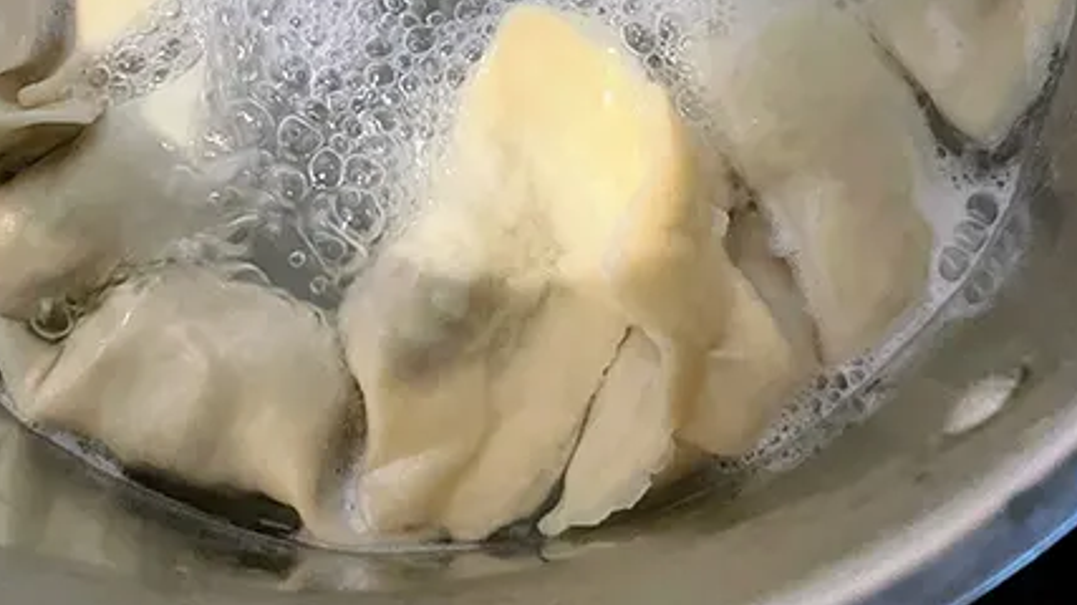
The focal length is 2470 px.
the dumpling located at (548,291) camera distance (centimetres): 40.0
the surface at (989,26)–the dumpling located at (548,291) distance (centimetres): 8.9
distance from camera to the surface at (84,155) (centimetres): 41.3
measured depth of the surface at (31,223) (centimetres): 40.2
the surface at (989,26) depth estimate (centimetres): 42.2
